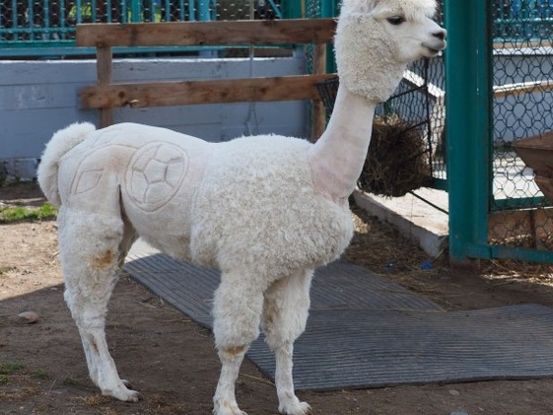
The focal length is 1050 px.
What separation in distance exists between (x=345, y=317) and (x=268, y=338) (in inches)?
60.9

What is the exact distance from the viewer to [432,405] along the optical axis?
4500 mm

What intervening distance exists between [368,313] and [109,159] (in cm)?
210

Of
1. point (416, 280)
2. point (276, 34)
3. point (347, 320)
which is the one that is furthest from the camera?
point (276, 34)

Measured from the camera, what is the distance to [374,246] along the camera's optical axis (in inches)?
304

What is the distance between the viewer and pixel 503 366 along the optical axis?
5039mm

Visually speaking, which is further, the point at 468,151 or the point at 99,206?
the point at 468,151

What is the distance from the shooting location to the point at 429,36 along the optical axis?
398 centimetres

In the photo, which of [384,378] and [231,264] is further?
[384,378]

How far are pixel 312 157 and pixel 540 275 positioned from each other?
314cm

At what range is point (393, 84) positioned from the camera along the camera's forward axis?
4.08 metres

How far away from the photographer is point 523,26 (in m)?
8.34

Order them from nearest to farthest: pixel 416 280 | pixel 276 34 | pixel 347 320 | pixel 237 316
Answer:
pixel 237 316, pixel 347 320, pixel 416 280, pixel 276 34

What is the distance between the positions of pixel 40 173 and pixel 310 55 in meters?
6.34

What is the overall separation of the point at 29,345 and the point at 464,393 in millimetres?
2188

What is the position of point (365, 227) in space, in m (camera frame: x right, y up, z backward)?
(0.70, -0.16, -8.26)

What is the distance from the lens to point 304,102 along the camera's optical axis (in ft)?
36.0

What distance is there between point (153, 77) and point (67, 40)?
909mm

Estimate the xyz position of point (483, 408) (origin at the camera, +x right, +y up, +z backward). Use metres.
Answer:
(0.88, -0.86, -4.49)

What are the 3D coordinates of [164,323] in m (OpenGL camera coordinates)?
(-0.61, -0.64, -5.75)

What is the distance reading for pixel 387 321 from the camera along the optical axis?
18.9ft

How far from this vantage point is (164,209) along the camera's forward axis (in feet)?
14.1

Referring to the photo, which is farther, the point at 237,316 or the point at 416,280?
the point at 416,280
